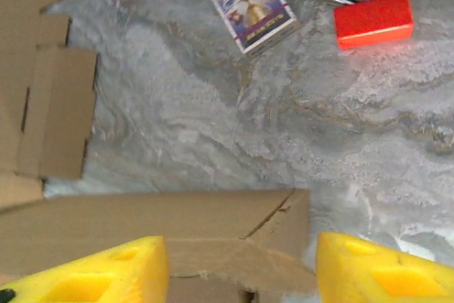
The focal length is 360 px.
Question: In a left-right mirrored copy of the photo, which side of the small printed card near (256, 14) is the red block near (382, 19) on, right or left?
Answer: left

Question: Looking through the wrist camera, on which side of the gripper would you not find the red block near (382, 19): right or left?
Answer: left

